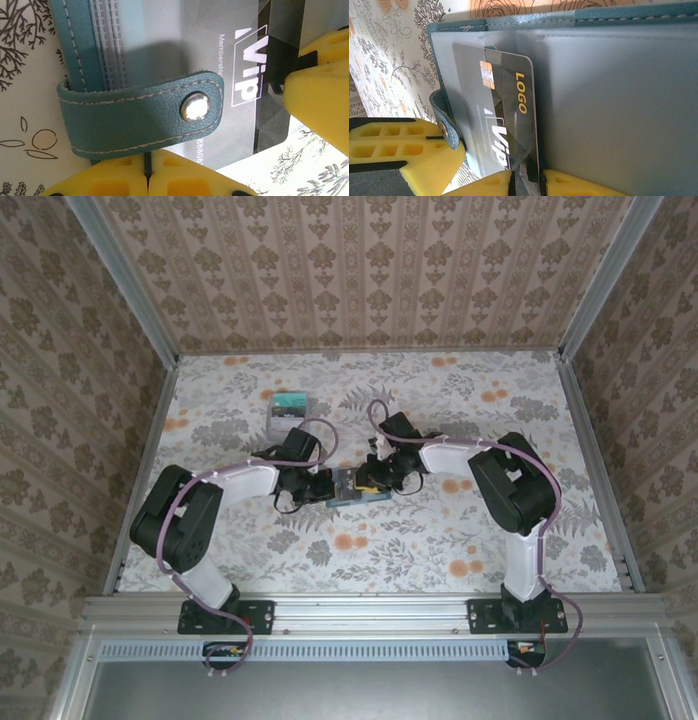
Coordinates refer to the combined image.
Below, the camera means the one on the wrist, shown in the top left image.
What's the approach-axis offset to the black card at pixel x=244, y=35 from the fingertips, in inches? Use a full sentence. The approach depth from the fingertips to the black card at pixel x=244, y=35 is about 0.8 inches.
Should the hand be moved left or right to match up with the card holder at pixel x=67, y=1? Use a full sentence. The lateral correction needed for the card holder at pixel x=67, y=1 is to the left.
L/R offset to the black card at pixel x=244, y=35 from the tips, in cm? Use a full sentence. For the fingers to line up with the black card at pixel x=244, y=35, the hand should shift 3.4 centimeters to the right.
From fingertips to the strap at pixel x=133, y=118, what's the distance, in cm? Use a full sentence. The gap between the jaw tips and the strap at pixel x=133, y=118 is about 2.8 centimeters.
